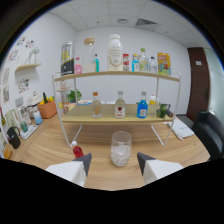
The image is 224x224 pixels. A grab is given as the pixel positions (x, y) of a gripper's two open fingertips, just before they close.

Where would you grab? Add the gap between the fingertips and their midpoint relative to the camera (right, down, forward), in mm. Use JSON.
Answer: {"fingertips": [[108, 143], [134, 144]], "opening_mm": 84, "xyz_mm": [30, 102, 271]}

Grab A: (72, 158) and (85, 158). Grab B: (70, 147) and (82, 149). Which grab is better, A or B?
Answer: B

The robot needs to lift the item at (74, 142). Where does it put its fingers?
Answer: [[72, 148], [80, 148]]

